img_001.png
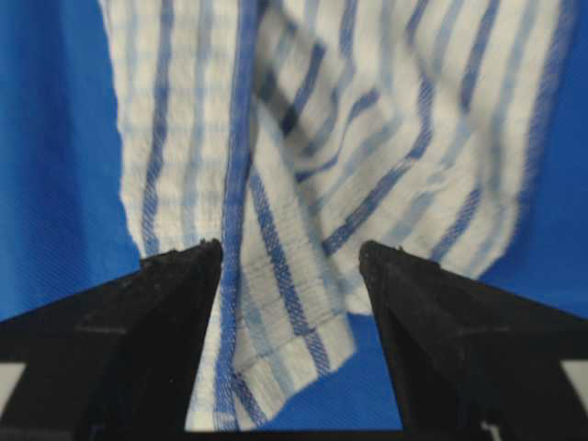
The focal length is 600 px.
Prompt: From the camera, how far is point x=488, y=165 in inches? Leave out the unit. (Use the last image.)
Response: 8.6

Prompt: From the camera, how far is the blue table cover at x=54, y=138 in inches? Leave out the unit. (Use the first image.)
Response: 8.9

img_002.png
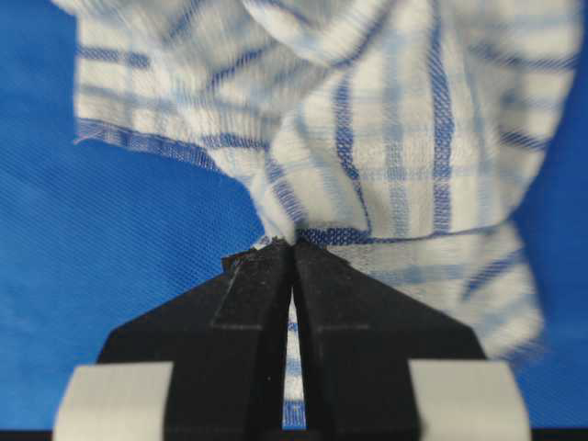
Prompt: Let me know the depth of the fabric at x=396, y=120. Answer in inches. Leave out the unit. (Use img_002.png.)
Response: 6.9

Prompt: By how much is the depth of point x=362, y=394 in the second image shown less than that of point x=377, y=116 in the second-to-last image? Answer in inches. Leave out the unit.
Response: 5.7

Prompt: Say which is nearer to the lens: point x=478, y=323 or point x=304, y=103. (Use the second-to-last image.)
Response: point x=478, y=323

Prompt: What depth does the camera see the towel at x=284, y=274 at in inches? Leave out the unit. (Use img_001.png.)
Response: 8.5

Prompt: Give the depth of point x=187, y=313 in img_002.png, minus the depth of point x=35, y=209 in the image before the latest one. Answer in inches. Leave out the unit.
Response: -5.0

